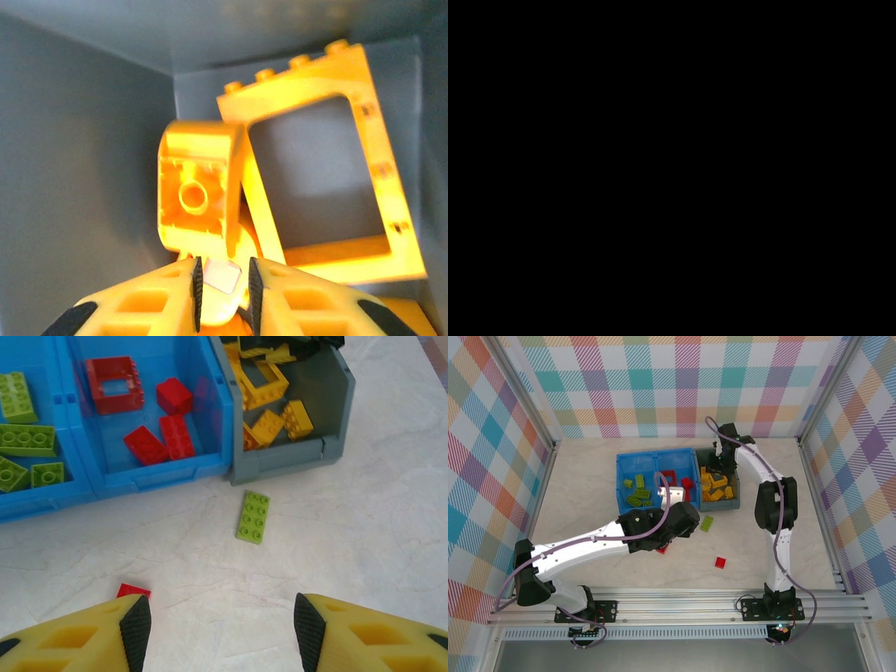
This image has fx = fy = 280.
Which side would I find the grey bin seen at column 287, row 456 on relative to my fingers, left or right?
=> The answer is right.
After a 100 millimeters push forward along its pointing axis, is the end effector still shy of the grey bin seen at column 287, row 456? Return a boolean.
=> true
